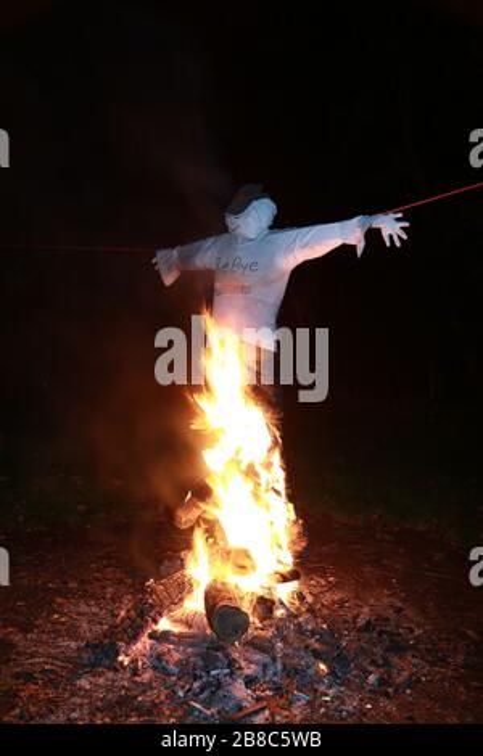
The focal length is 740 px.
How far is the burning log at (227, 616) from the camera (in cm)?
450.4
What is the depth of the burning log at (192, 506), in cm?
567.6
